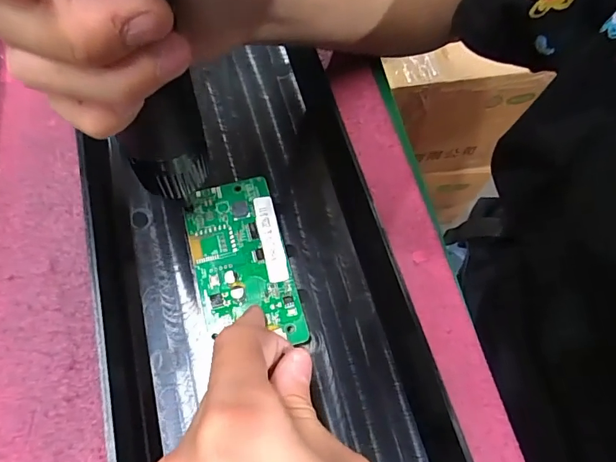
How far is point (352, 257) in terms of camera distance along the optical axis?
241 millimetres

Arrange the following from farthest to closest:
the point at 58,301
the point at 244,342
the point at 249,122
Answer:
the point at 249,122, the point at 58,301, the point at 244,342

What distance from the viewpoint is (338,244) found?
244 mm

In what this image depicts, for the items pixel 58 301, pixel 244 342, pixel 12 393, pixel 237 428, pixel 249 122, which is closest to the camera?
pixel 237 428

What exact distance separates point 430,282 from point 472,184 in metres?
0.74

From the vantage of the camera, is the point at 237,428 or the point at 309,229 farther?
the point at 309,229

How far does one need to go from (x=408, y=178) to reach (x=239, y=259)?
0.363 ft

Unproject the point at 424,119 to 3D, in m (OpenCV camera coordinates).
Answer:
(0.178, -0.170, 0.683)

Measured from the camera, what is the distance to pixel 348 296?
23.5 centimetres

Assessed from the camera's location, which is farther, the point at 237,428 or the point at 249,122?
the point at 249,122

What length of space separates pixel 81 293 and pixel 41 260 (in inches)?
1.17

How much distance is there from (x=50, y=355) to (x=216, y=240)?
0.322ft

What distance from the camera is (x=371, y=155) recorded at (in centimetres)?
27.0

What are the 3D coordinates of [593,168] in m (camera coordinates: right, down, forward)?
(0.183, -0.040, 0.289)

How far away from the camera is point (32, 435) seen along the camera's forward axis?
0.671 ft

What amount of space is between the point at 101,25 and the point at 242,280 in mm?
143

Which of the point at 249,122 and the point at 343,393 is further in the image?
the point at 249,122

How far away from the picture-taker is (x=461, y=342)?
23.0cm

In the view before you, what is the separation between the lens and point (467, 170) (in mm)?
875

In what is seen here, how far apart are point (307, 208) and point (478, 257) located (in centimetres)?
25.1

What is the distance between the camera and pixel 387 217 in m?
0.26

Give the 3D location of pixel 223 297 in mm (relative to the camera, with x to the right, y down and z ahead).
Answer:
(-43, 34, 226)

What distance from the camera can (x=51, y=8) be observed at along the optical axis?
0.11m
